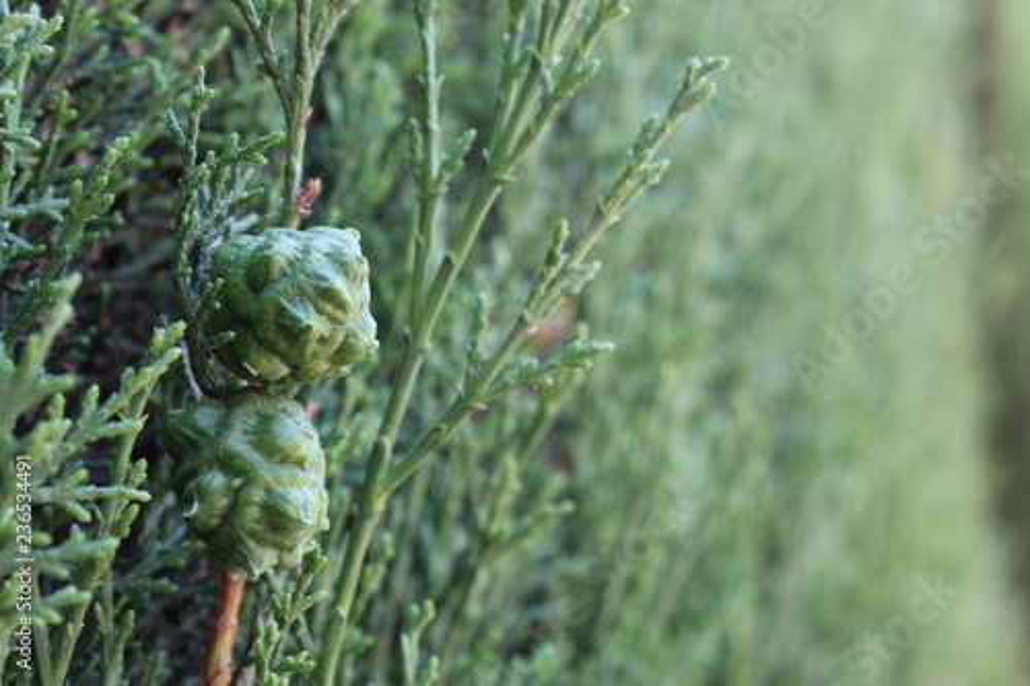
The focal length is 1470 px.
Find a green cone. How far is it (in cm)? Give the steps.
Pixel: (250, 478)
Edge pixels: (221, 400), (281, 567)
Apparent size = √((281 − 221)² + (567 − 400)²) = 177 px
Real size ≈ 2.6 cm
Distance = focal length × real size ÷ apparent size = 1470 × 2.6 ÷ 177 = 21.6 cm
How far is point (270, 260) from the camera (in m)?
0.21
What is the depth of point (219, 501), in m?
0.21
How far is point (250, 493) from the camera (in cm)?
21.5
